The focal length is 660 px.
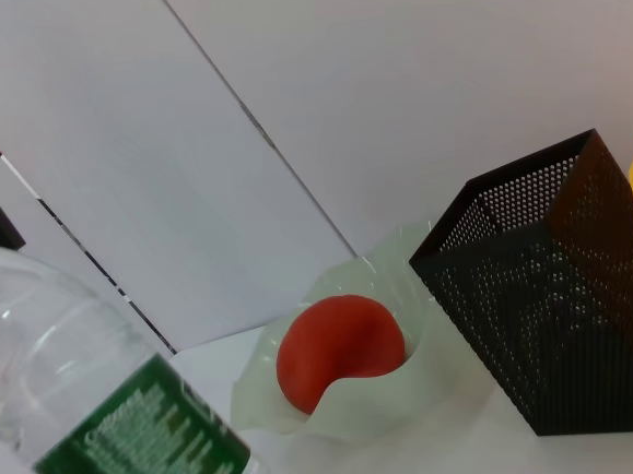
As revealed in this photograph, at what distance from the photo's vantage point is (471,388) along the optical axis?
389mm

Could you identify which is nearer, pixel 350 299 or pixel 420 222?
pixel 350 299

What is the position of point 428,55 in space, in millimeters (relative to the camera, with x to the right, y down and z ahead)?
(78, -127, 462)

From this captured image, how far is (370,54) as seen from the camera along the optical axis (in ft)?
1.605

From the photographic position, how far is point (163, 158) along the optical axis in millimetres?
700

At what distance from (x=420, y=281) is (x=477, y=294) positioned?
0.235 meters

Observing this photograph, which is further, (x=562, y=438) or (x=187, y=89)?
(x=187, y=89)

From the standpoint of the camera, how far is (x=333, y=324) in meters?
0.447

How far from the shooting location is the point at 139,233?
80.3 centimetres

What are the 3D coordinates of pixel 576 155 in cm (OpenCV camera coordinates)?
(11.7, -3.7, 29.9)

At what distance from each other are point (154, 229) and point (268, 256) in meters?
0.166

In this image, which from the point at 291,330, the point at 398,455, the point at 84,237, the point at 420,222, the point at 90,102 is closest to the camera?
the point at 398,455

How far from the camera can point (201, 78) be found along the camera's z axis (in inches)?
23.73

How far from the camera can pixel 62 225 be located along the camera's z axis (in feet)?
2.877

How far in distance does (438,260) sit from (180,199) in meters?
0.483

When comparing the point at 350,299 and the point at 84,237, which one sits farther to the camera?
the point at 84,237

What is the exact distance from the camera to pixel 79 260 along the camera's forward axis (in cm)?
87.8

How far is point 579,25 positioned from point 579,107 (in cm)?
5.2

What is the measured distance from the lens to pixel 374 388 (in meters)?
0.353

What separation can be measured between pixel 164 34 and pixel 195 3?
55 millimetres

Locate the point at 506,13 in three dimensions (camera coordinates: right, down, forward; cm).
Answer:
(11.8, -13.9, 41.4)

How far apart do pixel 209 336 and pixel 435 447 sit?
1.745 ft

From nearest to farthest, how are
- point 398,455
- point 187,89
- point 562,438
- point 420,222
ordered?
1. point 562,438
2. point 398,455
3. point 420,222
4. point 187,89
